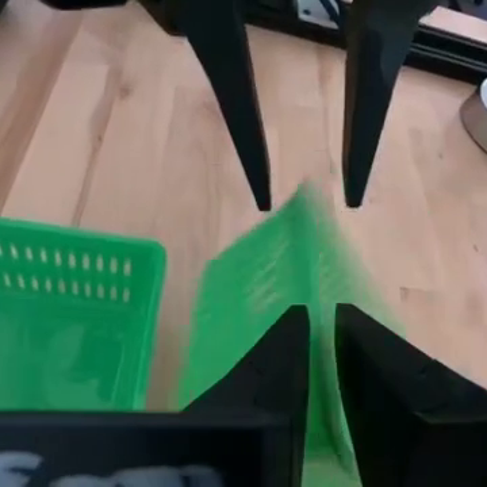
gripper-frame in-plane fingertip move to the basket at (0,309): left 16.4 centimetres, down 6.1 centimetres
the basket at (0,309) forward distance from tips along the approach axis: 11.6 centimetres
